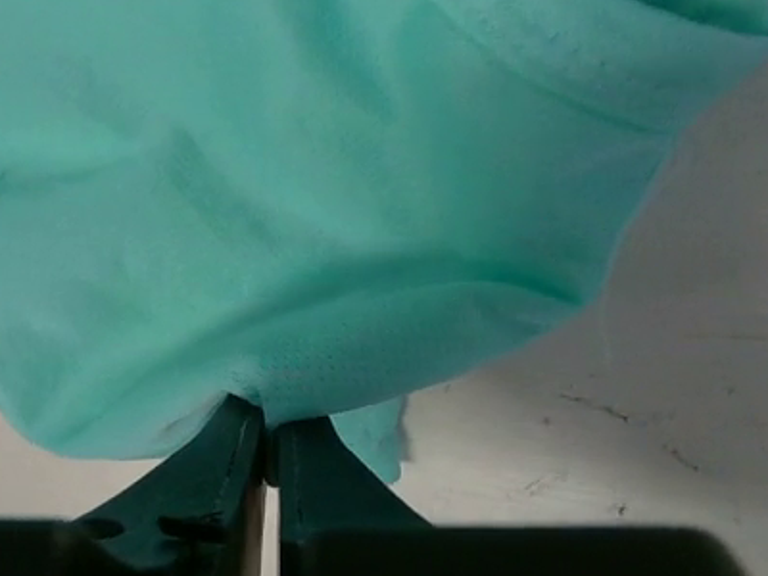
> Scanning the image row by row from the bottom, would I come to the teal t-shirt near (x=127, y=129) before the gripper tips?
no
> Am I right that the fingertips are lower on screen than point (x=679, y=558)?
no
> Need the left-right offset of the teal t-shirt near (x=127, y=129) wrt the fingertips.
3.5 cm left
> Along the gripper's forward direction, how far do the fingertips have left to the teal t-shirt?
5.5 cm
